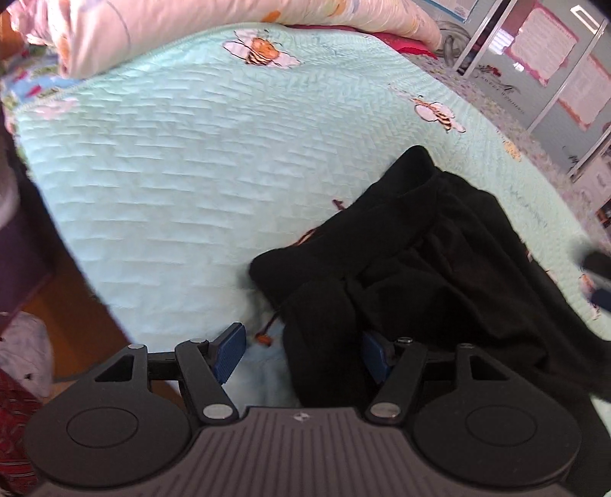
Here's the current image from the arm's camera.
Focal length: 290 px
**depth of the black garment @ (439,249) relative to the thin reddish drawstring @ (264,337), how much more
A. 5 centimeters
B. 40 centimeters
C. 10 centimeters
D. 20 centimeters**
A

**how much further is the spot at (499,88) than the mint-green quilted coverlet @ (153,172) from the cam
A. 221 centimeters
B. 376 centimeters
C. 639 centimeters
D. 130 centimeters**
D

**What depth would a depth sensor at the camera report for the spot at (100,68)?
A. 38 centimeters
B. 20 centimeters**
B

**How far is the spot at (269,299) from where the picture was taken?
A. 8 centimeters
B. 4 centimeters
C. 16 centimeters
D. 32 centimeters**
C

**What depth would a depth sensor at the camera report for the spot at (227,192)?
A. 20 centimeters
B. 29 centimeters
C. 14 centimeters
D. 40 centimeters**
A

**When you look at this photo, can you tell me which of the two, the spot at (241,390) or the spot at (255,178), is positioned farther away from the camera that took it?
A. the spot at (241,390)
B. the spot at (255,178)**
B

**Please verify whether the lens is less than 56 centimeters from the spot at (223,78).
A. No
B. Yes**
B

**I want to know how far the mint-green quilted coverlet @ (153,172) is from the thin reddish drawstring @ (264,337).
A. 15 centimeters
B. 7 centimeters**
A

